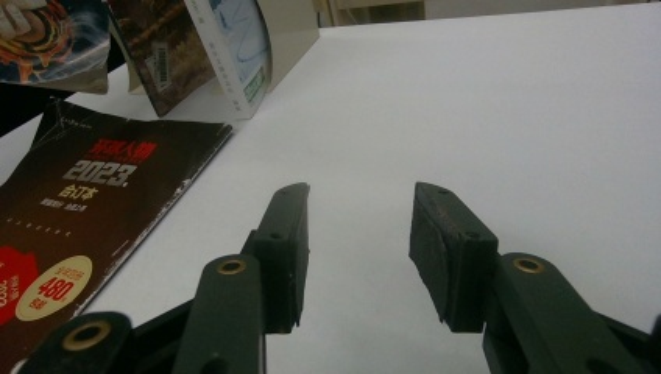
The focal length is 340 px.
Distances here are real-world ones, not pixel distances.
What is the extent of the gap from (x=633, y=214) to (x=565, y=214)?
2.8 centimetres

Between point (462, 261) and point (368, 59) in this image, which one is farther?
point (368, 59)

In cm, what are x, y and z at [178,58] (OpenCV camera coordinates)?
(-14.9, -12.7, 33.1)

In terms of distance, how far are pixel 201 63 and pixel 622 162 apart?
1.205 feet

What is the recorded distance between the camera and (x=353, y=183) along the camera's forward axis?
21.8cm

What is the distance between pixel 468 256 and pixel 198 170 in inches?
9.05

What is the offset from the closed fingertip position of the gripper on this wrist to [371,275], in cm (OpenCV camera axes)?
(1.2, 3.7, 5.6)

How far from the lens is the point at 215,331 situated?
0.176ft

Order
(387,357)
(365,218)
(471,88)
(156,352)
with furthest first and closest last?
1. (471,88)
2. (365,218)
3. (387,357)
4. (156,352)

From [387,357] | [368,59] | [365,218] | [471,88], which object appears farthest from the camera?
[368,59]

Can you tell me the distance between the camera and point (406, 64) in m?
0.316

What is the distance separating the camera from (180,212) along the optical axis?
23.4 centimetres

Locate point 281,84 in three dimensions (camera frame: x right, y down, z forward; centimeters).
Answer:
(-4.9, -10.4, 34.4)

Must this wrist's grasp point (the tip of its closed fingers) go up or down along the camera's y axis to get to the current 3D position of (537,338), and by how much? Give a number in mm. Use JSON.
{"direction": "down", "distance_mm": 17}

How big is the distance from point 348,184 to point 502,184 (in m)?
0.090

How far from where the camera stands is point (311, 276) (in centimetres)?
17.5

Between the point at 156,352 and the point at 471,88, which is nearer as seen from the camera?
the point at 156,352

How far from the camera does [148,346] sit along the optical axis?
6.2cm

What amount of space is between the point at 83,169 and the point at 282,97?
0.187 m

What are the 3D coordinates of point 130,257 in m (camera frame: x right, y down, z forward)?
(-0.127, 0.045, 0.213)

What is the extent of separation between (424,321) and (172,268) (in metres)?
0.144

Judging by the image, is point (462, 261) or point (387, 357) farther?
point (387, 357)

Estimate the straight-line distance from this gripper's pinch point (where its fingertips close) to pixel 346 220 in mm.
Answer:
86

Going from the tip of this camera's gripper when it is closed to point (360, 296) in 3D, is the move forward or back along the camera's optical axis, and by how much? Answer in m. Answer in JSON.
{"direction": "forward", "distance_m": 0.049}

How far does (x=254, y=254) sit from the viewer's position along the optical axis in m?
0.075

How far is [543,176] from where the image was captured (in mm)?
189

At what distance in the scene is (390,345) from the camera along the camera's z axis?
14.3 cm
